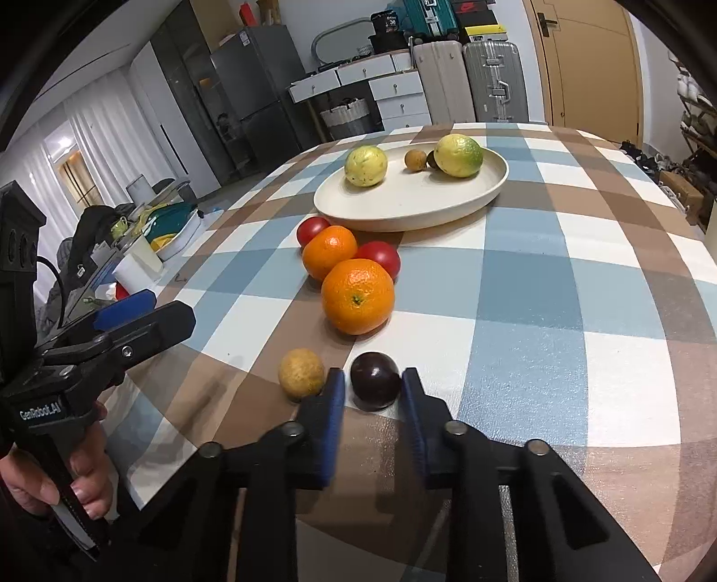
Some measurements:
What's the straight distance from the spot at 537,115 over to the spot at 334,75, in centimeters? A rough figure will do. Don't use digits. one hundred fifty-six centimetres
Of the spot at 475,465 and the spot at 390,518, which is a longer way from the camera? the spot at 390,518
Farther one, the spot at 354,455 or the spot at 537,115? the spot at 537,115
what depth is the spot at 334,75 at
Use centimeters. A rough figure will do. Don't use digits. one hundred thirty-five centimetres
Which lies at a shorter distance from the camera: the spot at 234,99 or the spot at 360,244? the spot at 360,244
how far is it the spot at 390,518 to the spot at 360,244
Use centimeters. A rough figure will do. Don't use digits. twenty centimetres
